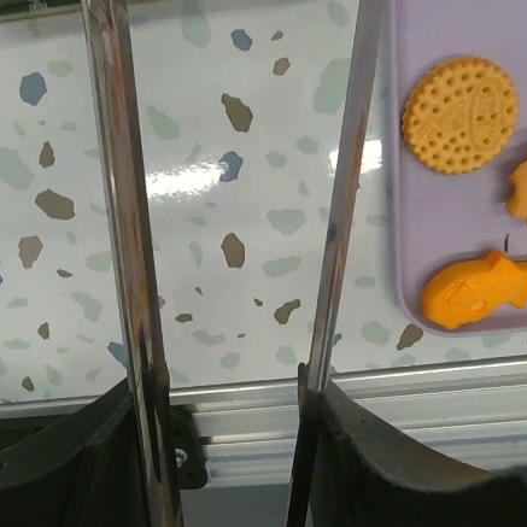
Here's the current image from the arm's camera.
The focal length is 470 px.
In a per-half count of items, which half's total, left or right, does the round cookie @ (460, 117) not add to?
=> left
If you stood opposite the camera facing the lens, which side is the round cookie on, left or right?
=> left
